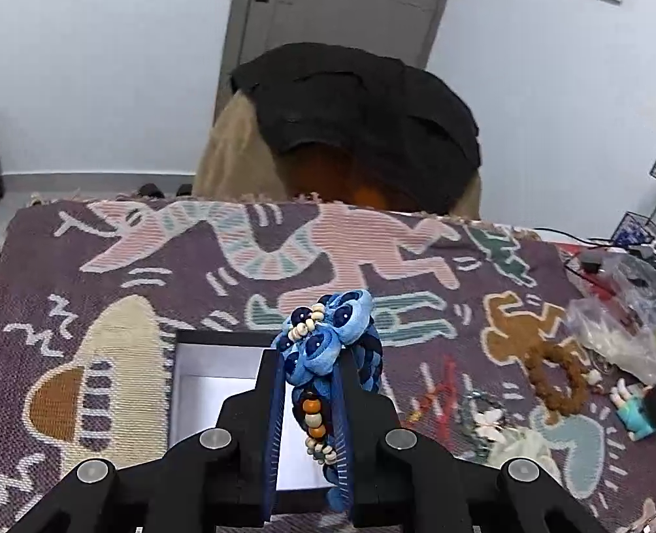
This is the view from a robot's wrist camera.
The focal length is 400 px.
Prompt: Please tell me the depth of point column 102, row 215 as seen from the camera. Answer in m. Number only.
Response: 0.387

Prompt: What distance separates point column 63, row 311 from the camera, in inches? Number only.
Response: 11.9

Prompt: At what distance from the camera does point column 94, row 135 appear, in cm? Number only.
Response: 143.1

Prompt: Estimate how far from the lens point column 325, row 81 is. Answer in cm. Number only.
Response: 62.3

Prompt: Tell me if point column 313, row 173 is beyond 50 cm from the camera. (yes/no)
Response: Yes

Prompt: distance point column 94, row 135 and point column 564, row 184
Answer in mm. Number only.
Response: 1761

